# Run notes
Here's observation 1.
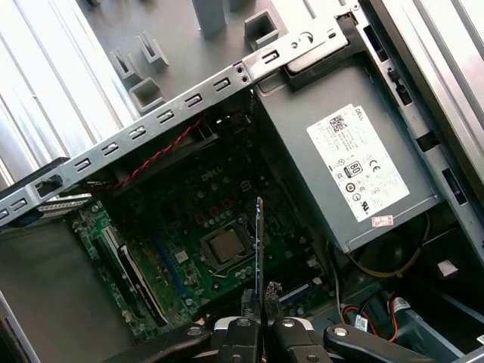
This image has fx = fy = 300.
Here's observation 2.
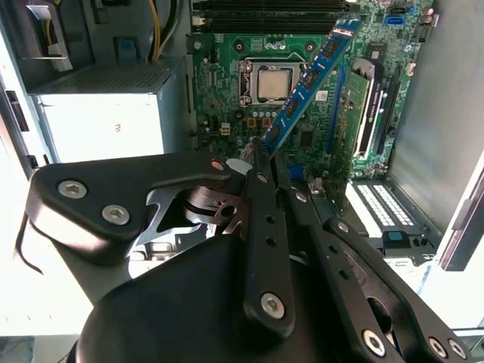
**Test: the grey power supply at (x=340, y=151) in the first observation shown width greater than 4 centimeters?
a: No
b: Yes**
b

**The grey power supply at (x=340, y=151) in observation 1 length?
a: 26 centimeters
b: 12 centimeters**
b

